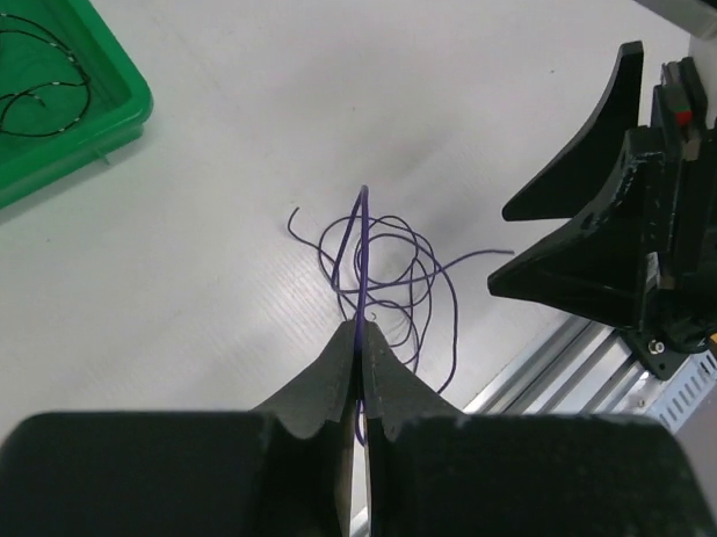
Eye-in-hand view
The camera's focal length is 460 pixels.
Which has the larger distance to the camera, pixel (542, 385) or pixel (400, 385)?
pixel (542, 385)
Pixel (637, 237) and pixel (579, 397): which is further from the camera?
pixel (579, 397)
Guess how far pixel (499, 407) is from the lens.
39.4 cm
